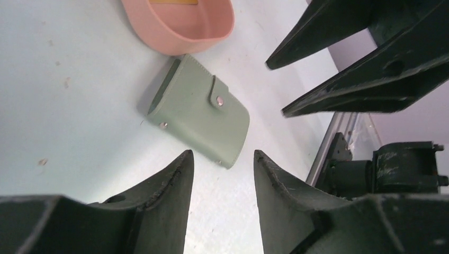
<question>Planning a pinch grasp on the wallet: how wide is it? A rough figure will do. Write numbers in words.</question>
<answer>Eleven centimetres.</answer>
<question>Which is at less depth: the pink tray or the wallet?</question>
<answer>The wallet.</answer>
